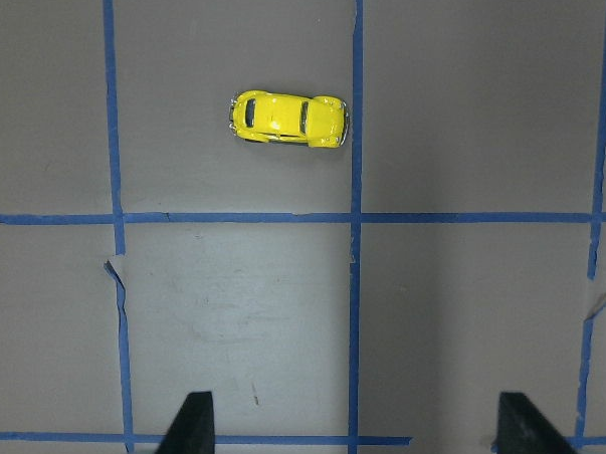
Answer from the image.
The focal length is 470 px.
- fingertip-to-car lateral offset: 63 mm to the left
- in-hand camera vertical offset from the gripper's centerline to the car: 136 mm up
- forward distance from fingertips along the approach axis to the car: 284 mm
